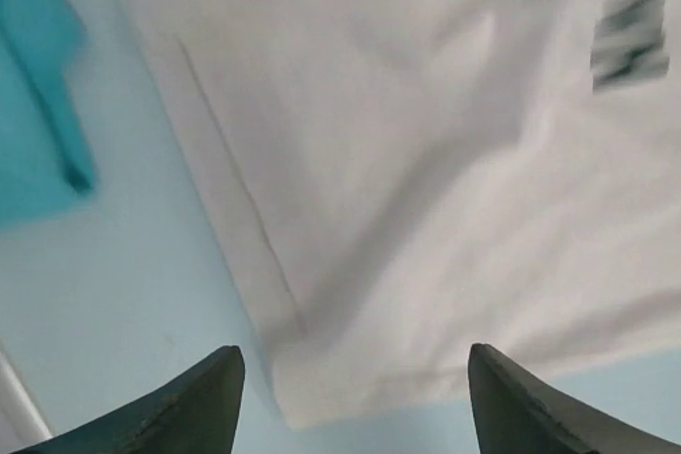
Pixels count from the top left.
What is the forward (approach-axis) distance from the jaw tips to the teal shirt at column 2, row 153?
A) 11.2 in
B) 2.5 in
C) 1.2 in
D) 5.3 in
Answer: D
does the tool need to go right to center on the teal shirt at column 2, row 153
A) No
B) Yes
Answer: A
